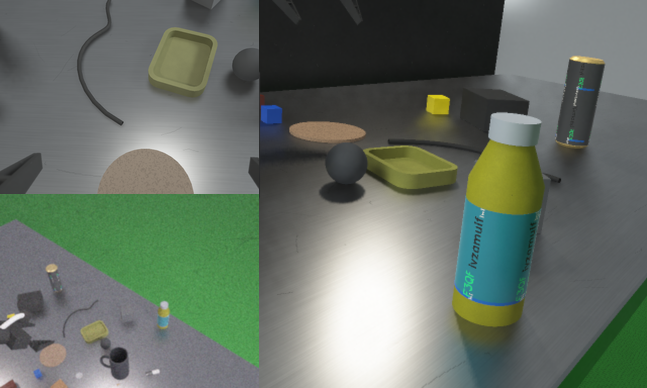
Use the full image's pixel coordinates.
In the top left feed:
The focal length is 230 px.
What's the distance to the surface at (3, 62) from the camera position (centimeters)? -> 35.3 centimeters.
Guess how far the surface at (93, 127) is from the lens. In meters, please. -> 0.289 meters.
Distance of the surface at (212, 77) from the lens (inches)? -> 12.3 inches.
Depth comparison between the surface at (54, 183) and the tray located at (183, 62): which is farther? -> The tray located at (183, 62).
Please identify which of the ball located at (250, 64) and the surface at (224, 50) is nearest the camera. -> The ball located at (250, 64).
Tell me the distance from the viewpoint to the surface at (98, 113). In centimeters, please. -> 29.8 centimeters.
